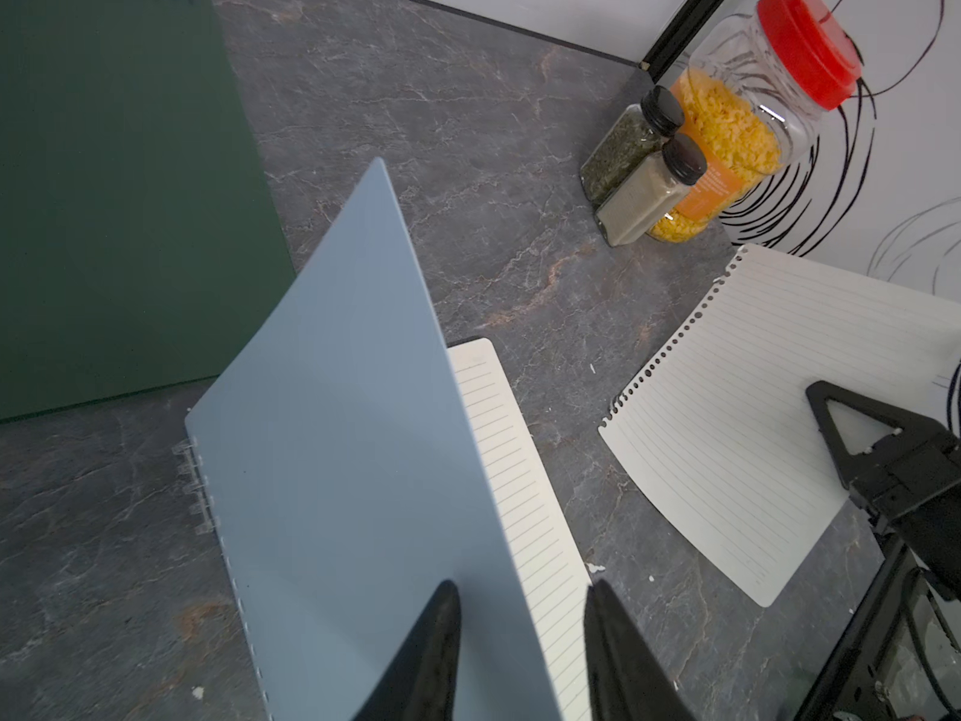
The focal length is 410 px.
(1) For a time-of-flight sensor at the lens, would the corn-flake jar or the dark green notebook at (121, 266) return its echo later? Answer the corn-flake jar or the dark green notebook at (121, 266). Answer in JSON.
Solution: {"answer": "the corn-flake jar"}
(2) Counting objects from the left edge of the photo, would the lined cream page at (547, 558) be counted before the dark green notebook at (121, 266)? Answer in JSON.
Solution: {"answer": "no"}
(3) To make the cream spiral-bound notebook at (708, 430)'s bounding box enclose the dark green notebook at (121, 266) as well, do you extend it on the right or left side? Answer in JSON.
Solution: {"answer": "left"}
(4) Starting at the lined cream page in the picture, which horizontal direction leads toward the cream spiral-bound notebook at (708, 430), right or left? Answer in JSON.
Solution: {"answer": "right"}
(5) If the corn-flake jar and the dark green notebook at (121, 266) swapped places, would the corn-flake jar end up closer to the camera than it is now? Answer in JSON.
Solution: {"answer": "yes"}
(6) Gripper's leading side when heading for the corn-flake jar, camera view: left or right? Answer in JSON.
Solution: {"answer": "right"}
